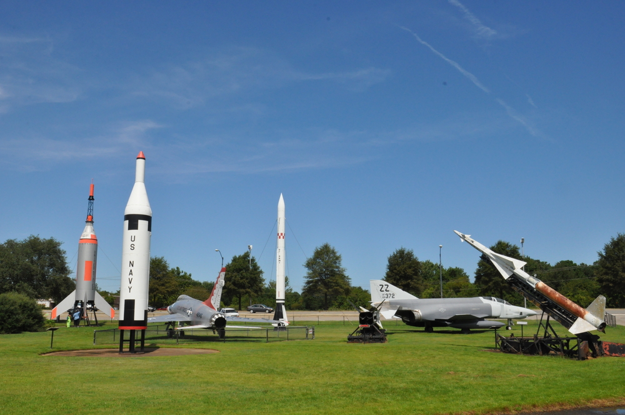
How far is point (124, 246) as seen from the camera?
2275cm

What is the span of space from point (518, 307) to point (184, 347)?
2719 cm

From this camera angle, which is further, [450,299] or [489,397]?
[450,299]

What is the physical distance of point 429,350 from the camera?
23281mm

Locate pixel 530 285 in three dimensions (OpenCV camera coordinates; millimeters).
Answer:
(9837, 3532, 22000)

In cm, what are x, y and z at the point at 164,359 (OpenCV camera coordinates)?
(-614, 629, 2028)

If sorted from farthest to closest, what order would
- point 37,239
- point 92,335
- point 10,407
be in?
point 37,239 > point 92,335 > point 10,407

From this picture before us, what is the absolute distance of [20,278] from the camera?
191 feet

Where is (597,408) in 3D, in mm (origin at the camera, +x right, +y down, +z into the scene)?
(6981, 4917, 11953)

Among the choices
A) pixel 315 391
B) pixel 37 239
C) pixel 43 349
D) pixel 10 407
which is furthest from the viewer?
pixel 37 239

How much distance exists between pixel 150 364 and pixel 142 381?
154 inches

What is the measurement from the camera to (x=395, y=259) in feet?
237

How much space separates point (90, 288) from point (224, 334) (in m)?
17.6

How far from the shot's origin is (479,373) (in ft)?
52.9

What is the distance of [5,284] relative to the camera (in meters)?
57.0

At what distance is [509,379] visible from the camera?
49.2 ft

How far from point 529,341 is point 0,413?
19.9 m

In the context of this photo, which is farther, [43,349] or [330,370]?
[43,349]

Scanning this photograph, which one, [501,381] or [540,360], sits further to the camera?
[540,360]

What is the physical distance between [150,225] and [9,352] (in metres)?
8.27

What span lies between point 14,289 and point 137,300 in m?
43.8

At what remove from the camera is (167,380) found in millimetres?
14766

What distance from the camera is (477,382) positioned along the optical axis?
14.5 m
